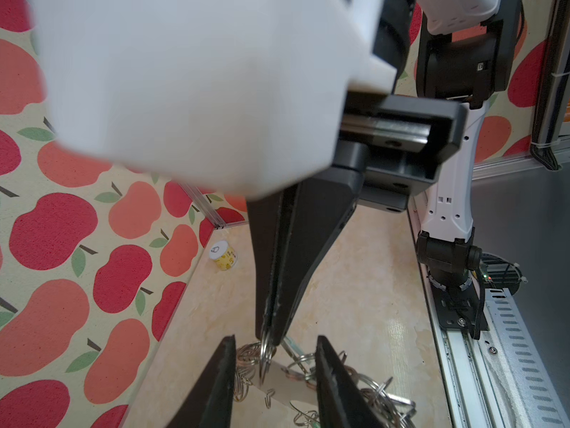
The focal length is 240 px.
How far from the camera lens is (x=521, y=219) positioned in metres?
0.523

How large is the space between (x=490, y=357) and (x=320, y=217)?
0.493 metres

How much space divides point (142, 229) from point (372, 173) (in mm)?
821

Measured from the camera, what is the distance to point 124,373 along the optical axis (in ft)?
2.103

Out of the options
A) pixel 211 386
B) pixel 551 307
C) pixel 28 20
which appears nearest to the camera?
pixel 211 386

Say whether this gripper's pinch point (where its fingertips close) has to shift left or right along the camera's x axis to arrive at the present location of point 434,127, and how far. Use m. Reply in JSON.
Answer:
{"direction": "right", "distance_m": 0.057}

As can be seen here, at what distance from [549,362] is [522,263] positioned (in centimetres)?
16.0

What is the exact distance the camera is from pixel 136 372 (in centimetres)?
67.2

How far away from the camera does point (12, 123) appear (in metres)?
0.513

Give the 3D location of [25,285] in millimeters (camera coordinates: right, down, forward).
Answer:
(-569, 147, 500)

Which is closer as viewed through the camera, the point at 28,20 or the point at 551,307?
the point at 551,307

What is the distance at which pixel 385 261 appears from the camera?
0.586m

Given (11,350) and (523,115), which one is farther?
(523,115)

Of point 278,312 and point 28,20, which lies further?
point 28,20

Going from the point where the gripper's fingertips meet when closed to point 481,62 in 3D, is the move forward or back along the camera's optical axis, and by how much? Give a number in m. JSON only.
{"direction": "forward", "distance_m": 0.196}

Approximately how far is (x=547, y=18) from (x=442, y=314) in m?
0.541

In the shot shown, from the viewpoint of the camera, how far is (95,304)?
0.608 metres

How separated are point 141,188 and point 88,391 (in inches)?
20.56

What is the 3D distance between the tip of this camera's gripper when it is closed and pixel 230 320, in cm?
62.2

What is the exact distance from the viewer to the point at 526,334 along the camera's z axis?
0.406 m

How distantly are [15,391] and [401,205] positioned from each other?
77.0cm

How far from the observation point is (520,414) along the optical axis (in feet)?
1.163

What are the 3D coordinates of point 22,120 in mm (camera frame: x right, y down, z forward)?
(-618, -206, 529)

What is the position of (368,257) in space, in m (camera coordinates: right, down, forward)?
(0.208, 0.100, 0.611)

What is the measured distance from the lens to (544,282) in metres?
0.440

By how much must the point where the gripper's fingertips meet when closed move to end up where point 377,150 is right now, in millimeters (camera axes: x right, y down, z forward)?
(43, -74, 6)

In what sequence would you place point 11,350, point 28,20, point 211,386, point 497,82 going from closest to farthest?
point 211,386, point 497,82, point 11,350, point 28,20
